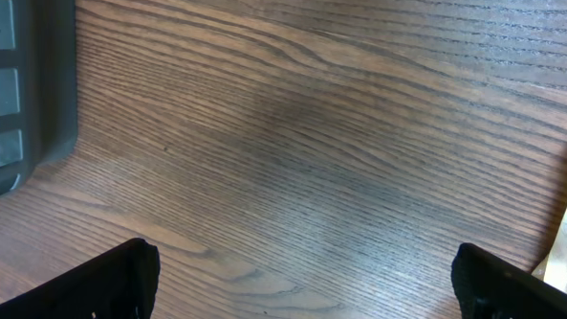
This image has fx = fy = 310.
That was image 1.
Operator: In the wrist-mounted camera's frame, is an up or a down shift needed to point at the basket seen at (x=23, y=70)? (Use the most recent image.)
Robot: up
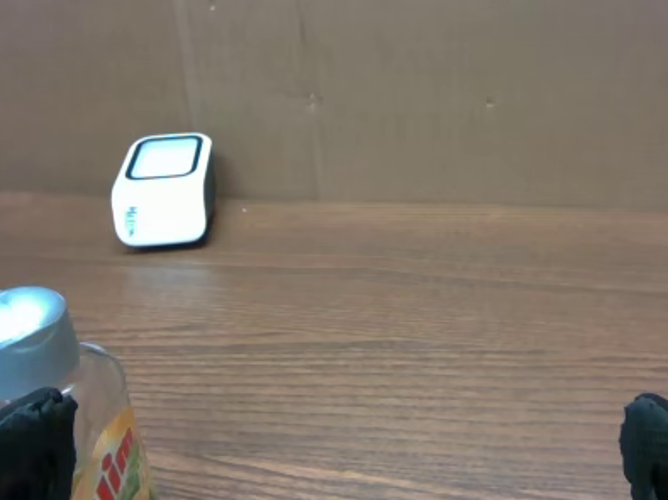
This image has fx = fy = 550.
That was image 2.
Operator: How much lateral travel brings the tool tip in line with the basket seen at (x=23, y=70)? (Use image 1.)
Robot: left: 16.0 centimeters
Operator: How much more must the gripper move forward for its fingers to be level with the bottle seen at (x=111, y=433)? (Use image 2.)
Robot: 7.4 centimeters
